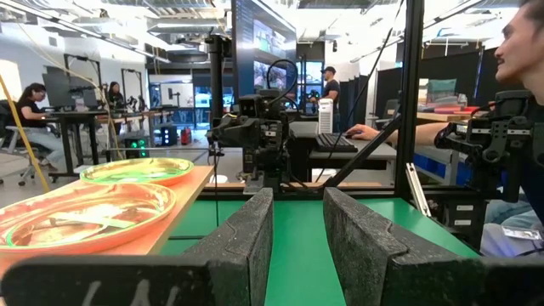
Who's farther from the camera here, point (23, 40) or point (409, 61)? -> point (23, 40)
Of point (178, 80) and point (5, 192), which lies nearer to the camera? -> point (5, 192)
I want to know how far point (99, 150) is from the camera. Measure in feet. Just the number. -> 13.2
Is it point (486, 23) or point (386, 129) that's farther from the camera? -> point (486, 23)
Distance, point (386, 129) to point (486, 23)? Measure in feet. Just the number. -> 16.3
